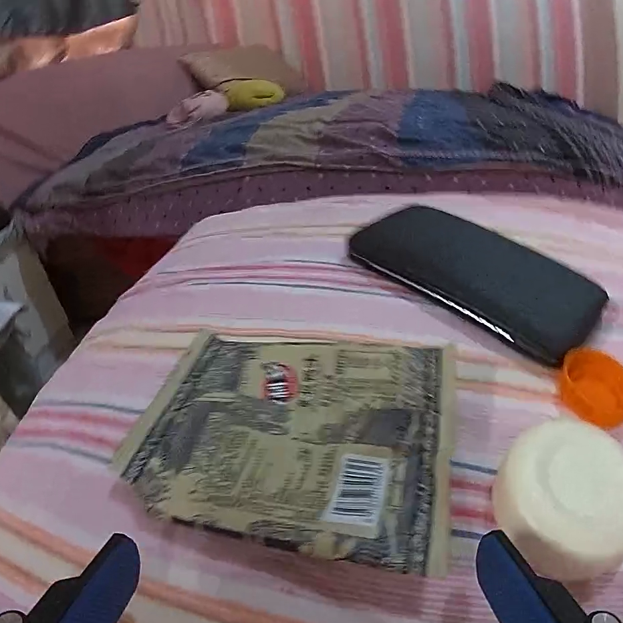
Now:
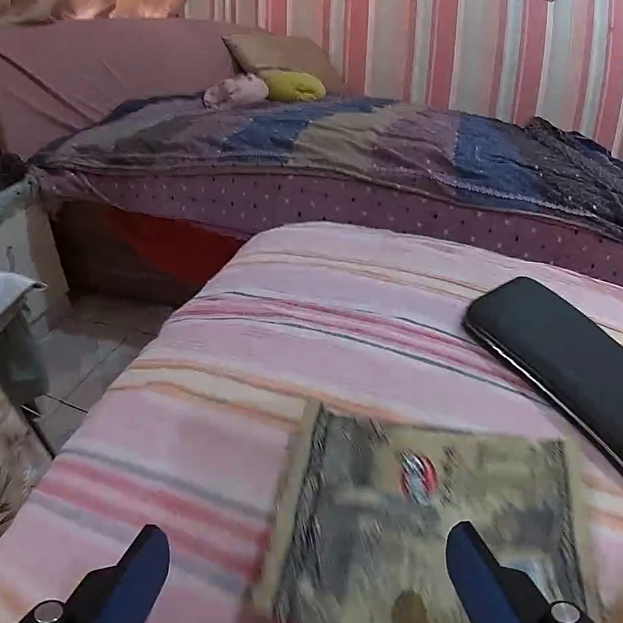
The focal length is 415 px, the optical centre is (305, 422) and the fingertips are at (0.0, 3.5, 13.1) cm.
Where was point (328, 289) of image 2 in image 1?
[237, 252]
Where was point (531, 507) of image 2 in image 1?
[390, 406]
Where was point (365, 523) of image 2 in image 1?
[217, 416]
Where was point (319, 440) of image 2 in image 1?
[204, 359]
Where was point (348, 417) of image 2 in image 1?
[230, 340]
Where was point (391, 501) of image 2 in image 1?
[247, 400]
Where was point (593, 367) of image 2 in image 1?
[479, 263]
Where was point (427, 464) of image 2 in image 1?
[289, 371]
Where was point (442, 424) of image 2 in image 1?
[311, 336]
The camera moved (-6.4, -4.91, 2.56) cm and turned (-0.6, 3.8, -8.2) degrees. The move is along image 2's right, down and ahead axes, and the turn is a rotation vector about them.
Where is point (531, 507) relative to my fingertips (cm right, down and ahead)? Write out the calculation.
Match in image 1: (390, 406)
Lens distortion: too large to triangulate
Depth by eye ≈ 13.7 cm
Right of the camera ≈ 8.5 cm
Down from the camera ≈ 3.2 cm
From the fingertips = (right, down, depth) - fingertips = (8.5, 3.2, 13.7) - (0.0, 3.5, 13.1) = (8.5, -0.3, 0.6) cm
Would the fingertips close on that exact spot? no
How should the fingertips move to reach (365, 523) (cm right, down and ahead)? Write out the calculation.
Match in image 1: (217, 416)
Lens distortion: small
Corrected for the turn = (217, 416) rotated by (0.6, -3.8, 8.2) degrees = (190, 397)
Disparity in x = 190 - 365 = -175 px
Pixels from centre = 190 - 305 = -115 px
Depth = (focal length × move right - pixels from centre × move ahead) / disparity = (415 × (-6.4) - (-115) × 2.56) / (-175) = (-2656 - (-294.4)) / (-175) = -2361.6 / (-175) = 13.5 cm
Right of the camera = (x - centre x) × depth / focal length = (365 - 305) × 13.5 / 415 = 2.0 cm
Down from the camera = (y - centre y) × depth / focal length = (523 - 422) × 13.5 / 415 = 3.3 cm
From the fingertips = (right, down, depth) - fingertips = (2.0, 3.3, 13.5) - (0.0, 3.5, 13.1) = (2.0, -0.2, 0.4) cm
Would the fingertips close on that exact spot? maybe
